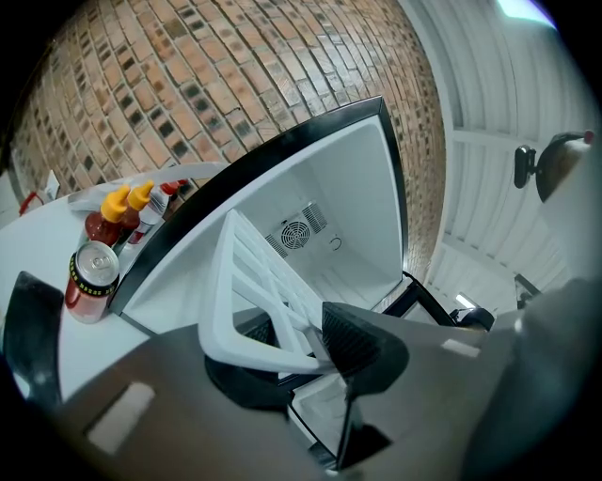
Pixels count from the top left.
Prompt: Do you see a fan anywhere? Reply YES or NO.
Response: YES

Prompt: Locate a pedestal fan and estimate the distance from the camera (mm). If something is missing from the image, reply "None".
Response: None

